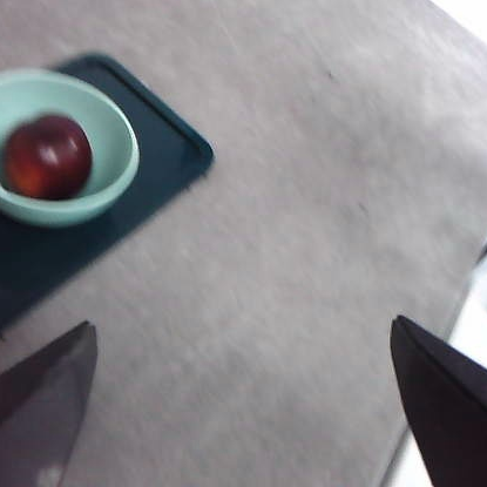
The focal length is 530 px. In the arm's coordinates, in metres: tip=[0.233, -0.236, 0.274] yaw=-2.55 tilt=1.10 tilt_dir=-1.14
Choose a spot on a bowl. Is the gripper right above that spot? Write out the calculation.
Bowl: pixel (8, 99)
Where the gripper would land: below the image
Gap right in the image ≈ -0.130 m
Gap up in the image ≈ 0.268 m
Image right, in the arm's axes = (cos(yaw), sin(yaw)) = (cos(-2.55), sin(-2.55)) = (-0.830, -0.558)
Image up, in the arm's axes = (-sin(yaw), cos(yaw)) = (0.558, -0.830)
Move = gap right × image right + gap up × image up = -0.130 × (-0.830, -0.558) + 0.268 × (0.558, -0.830) = (0.257, -0.150) m
Target = tip + move = (0.233, -0.236) + (0.257, -0.150) = (0.490, -0.386) m
Distance to move = √(0.257² + (-0.150)²) = 0.298 m
Lined up (within 0.02 m)? 0.298 ≥ 0.02, so no
